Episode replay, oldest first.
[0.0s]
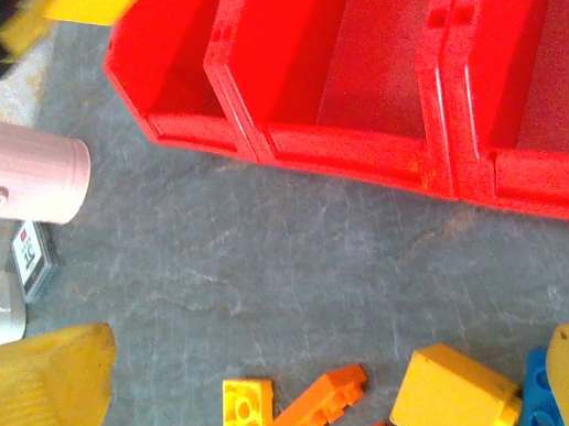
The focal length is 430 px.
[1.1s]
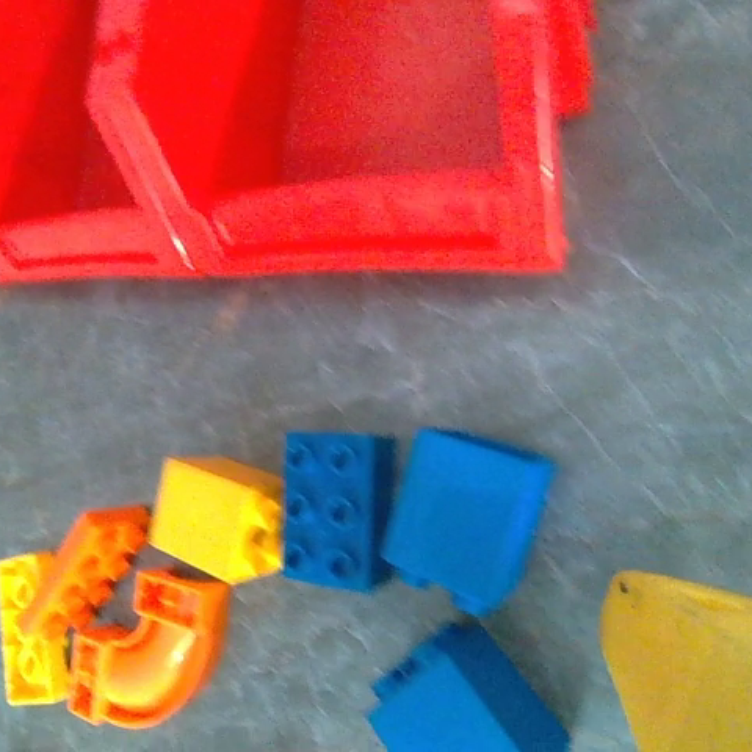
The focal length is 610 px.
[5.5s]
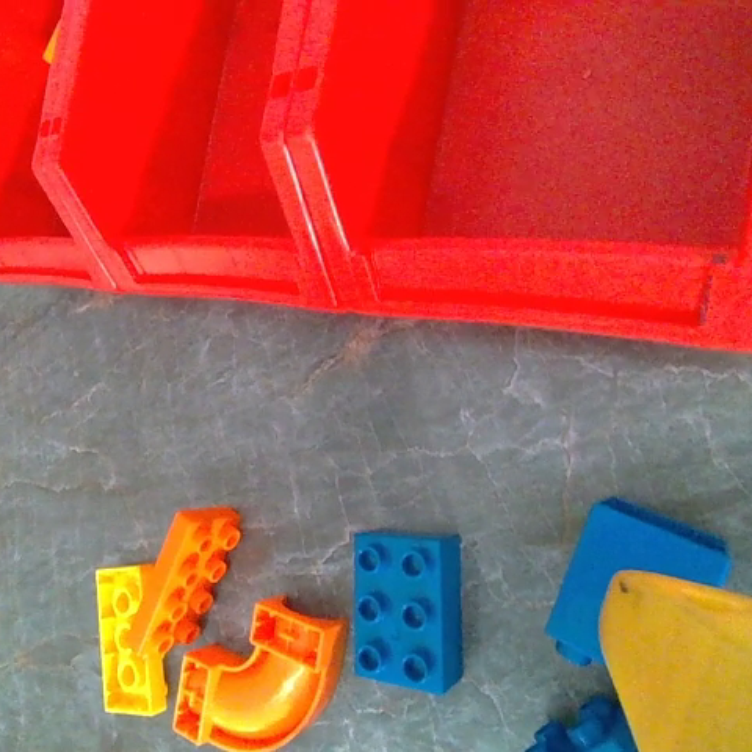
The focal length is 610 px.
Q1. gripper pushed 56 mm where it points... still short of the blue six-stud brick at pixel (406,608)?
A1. yep

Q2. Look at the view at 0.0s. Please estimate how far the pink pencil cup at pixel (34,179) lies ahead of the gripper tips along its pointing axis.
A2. Roughly 287 mm ahead of the tips.

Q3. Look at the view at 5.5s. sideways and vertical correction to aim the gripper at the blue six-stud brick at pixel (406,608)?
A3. Shift 36 mm to the right and 83 mm down.

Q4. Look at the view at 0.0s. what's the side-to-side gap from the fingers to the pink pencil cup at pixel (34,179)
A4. Maybe 274 mm to the left.

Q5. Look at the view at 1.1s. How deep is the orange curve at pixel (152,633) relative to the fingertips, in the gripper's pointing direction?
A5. Estimated 101 mm.

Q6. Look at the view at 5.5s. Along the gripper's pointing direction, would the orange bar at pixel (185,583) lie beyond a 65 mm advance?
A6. yep

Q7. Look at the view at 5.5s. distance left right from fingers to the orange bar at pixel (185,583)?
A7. It's 45 mm to the left.

